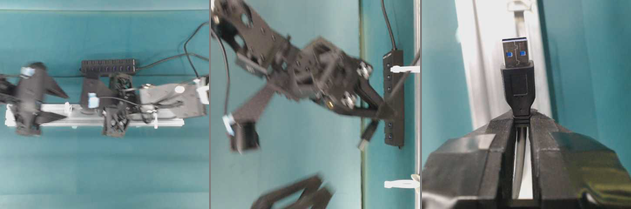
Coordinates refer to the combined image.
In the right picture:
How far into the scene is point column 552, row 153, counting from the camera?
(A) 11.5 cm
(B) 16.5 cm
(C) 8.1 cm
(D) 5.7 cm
C
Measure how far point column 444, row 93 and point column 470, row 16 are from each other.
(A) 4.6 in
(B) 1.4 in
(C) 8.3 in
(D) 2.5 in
D
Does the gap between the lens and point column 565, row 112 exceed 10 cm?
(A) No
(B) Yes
B
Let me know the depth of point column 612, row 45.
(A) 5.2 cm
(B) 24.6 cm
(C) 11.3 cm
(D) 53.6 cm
B
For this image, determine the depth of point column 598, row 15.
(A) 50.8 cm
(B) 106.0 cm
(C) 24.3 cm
C
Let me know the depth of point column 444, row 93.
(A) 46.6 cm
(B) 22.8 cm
B
